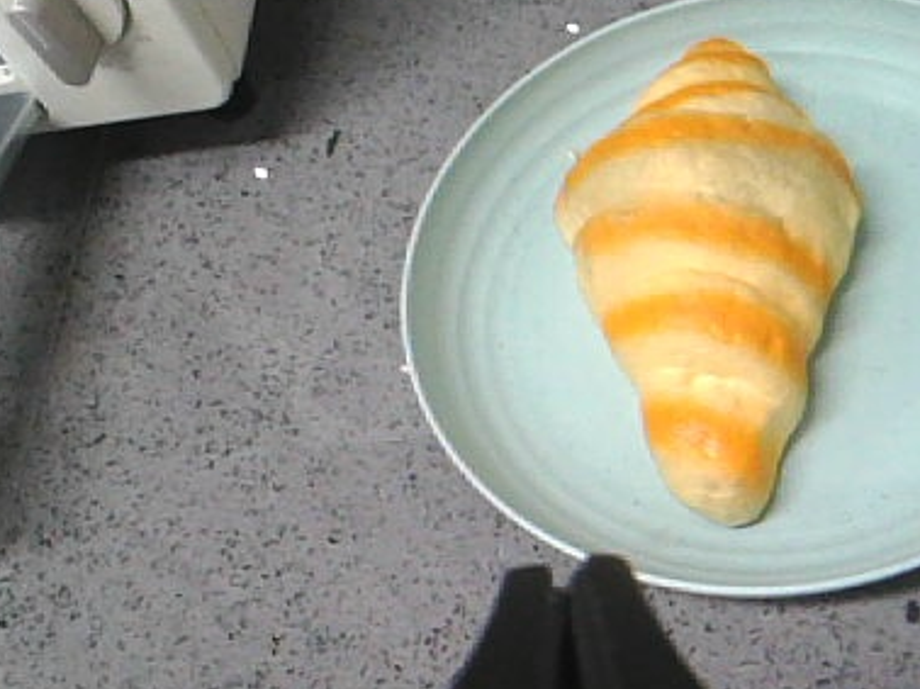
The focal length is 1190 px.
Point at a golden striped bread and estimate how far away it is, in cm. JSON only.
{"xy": [709, 213], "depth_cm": 30.8}
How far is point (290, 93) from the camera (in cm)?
43.7
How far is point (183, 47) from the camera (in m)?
0.38
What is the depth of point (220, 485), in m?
0.35
